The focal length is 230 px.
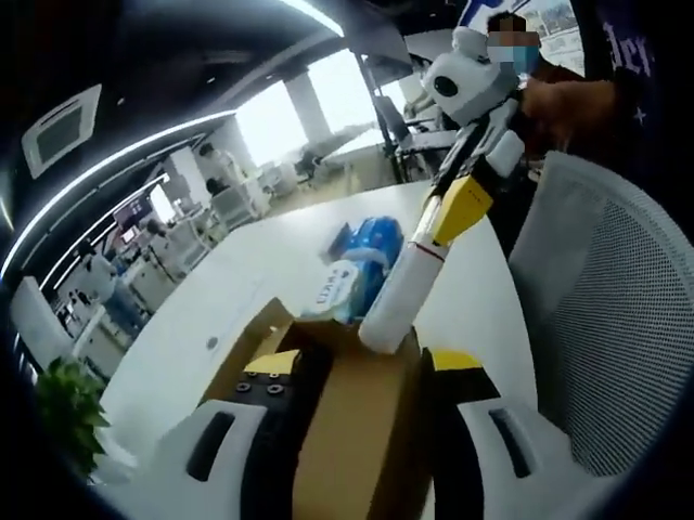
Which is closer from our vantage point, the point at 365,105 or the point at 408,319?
the point at 408,319

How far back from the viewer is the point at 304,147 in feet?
15.668

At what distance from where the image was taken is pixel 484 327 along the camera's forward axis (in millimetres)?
269

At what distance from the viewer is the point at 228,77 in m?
3.014

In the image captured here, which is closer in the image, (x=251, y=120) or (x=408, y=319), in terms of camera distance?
(x=408, y=319)

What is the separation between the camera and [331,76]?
12.691ft

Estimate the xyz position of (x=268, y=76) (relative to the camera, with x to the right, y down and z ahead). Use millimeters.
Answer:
(-1957, -3890, 3704)

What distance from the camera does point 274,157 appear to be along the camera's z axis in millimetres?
5000

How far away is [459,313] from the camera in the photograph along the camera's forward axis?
30.5 cm

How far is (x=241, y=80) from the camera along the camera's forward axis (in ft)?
11.053

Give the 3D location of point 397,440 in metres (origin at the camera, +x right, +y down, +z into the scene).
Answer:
(0.034, 0.159, 0.143)

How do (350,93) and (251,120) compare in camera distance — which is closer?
(350,93)

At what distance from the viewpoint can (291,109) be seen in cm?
439.2

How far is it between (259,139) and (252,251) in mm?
5239

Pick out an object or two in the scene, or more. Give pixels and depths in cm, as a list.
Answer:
- bottle [403, 298]: 15.2 cm
- box [347, 432]: 21.0 cm

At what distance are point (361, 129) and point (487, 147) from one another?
16.169 feet

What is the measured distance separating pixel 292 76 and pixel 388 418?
580.7cm

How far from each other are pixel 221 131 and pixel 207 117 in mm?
791
